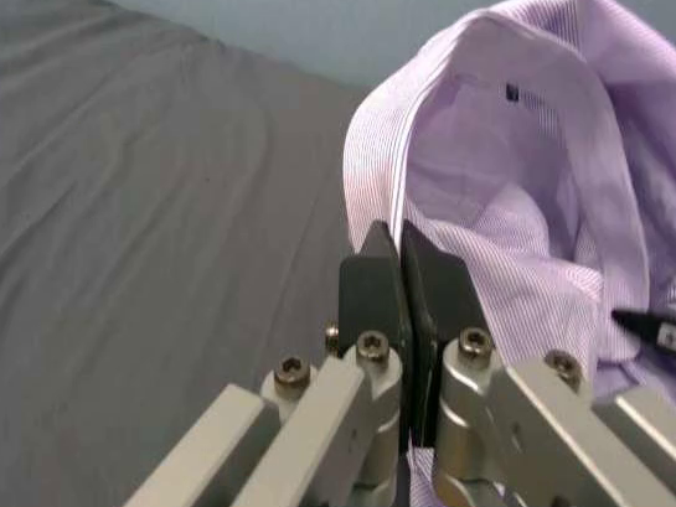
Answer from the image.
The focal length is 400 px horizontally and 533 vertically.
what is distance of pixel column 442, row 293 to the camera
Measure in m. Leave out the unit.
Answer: 0.106
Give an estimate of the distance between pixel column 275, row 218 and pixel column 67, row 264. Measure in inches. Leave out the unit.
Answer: 6.5
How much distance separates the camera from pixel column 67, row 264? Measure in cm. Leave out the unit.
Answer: 31.4
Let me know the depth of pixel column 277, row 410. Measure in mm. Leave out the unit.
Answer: 80
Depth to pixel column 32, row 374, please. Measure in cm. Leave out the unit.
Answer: 26.0
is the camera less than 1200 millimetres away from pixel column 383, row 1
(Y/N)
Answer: Y
